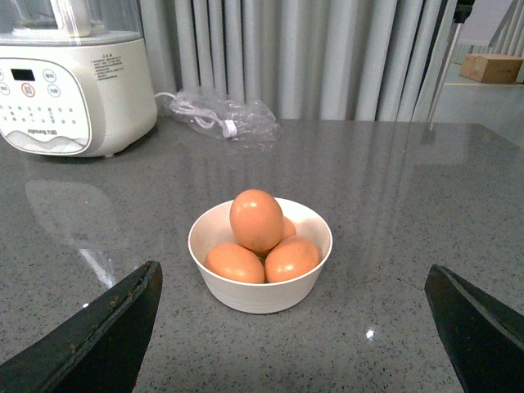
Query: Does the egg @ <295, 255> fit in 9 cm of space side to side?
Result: yes
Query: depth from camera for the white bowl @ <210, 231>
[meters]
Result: 0.296 m or so.
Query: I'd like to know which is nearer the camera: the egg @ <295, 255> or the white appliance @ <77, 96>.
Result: It looks like the egg is nearer.
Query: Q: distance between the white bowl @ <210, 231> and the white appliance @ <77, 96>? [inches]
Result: I'd say 11.6 in.
